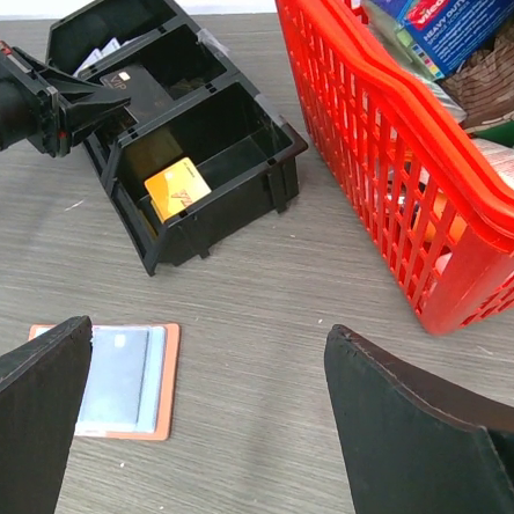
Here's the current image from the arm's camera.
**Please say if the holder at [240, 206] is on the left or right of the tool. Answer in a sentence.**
Relative to my fingers, the holder at [240, 206] is on my right.

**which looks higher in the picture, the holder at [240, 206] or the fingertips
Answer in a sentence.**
The holder at [240, 206] is higher in the picture.

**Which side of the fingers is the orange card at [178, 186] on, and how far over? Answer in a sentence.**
The sideways correction needed to align the end effector with the orange card at [178, 186] is 3.4 cm left.

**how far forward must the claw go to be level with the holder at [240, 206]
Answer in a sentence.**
In the gripper's forward direction, the gap from the tips to the holder at [240, 206] measures 23.6 cm.

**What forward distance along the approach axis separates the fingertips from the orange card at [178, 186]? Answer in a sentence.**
Looking down the gripper's axis, the fingertips are behind the orange card at [178, 186] by 28.7 cm.

